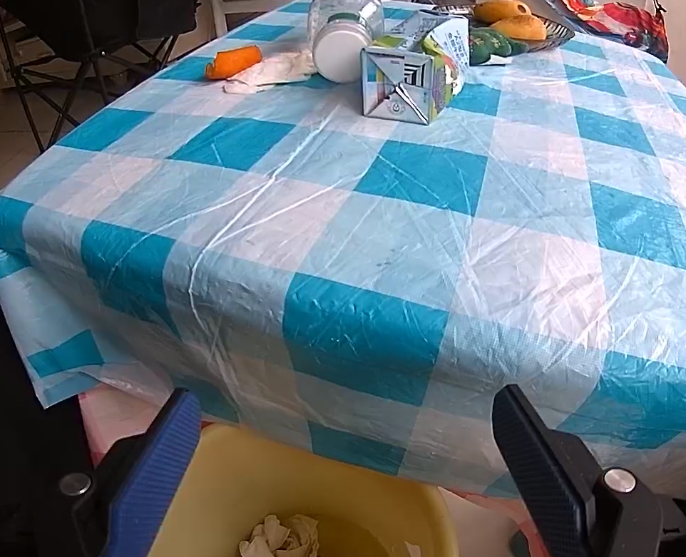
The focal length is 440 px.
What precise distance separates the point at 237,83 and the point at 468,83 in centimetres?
16.7

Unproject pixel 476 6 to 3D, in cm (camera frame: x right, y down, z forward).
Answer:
(15.1, -30.8, 41.2)

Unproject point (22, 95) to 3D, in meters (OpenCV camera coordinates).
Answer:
(-0.982, -0.561, 0.988)

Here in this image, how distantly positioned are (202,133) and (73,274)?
108 millimetres

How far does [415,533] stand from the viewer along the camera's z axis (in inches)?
11.77

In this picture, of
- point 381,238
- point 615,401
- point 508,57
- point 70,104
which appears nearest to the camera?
point 615,401

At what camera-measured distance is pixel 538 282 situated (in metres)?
0.145

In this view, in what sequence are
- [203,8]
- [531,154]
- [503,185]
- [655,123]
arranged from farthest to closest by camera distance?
[203,8]
[655,123]
[531,154]
[503,185]

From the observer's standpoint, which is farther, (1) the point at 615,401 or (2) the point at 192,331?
(2) the point at 192,331

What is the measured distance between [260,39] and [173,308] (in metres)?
0.321

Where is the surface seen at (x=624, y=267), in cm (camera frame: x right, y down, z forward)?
(11.2, -0.4, 14.9)

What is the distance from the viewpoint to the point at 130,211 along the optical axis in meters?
0.182

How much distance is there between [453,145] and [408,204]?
0.063 metres

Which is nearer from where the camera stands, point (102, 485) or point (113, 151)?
point (102, 485)

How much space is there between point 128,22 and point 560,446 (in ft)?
3.895

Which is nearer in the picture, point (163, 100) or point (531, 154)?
point (531, 154)

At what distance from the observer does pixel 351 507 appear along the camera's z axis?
15.61 inches

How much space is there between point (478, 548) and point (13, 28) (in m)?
2.604

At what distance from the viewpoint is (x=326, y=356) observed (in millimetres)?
157

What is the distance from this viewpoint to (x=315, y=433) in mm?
232

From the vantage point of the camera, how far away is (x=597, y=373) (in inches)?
4.82

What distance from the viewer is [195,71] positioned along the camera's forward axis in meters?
0.321

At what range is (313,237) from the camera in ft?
0.543
